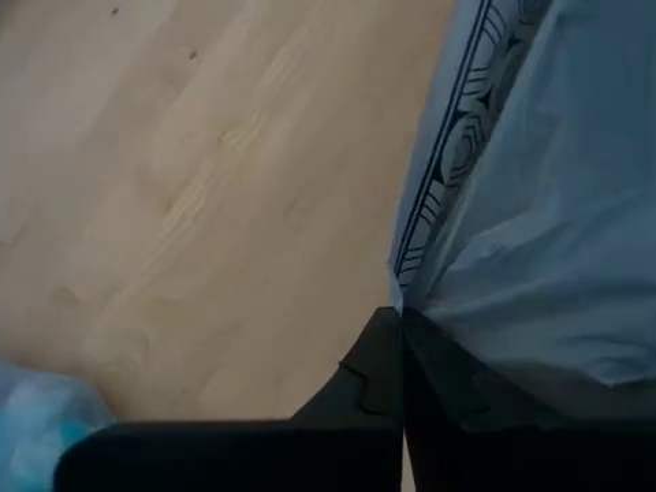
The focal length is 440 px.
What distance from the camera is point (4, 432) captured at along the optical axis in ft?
0.73

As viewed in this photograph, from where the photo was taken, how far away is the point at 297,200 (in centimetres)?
28.9

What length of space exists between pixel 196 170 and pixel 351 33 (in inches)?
5.44

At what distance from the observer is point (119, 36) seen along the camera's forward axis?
30.9 centimetres

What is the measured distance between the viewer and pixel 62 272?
0.29m

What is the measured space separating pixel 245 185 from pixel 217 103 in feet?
0.19

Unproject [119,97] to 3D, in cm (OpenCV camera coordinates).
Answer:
(-13.8, -9.9, 30.5)

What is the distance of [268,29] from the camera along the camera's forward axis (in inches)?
12.00

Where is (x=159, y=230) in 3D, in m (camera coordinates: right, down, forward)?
(-0.109, -0.010, 0.295)

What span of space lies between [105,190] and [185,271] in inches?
2.93

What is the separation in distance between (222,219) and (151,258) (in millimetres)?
52

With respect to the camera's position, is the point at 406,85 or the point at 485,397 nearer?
the point at 485,397

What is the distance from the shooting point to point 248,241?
0.952 ft

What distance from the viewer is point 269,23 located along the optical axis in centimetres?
30.5

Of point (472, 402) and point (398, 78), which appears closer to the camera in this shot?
point (472, 402)

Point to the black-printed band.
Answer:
[448, 164]

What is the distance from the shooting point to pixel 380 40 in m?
0.29
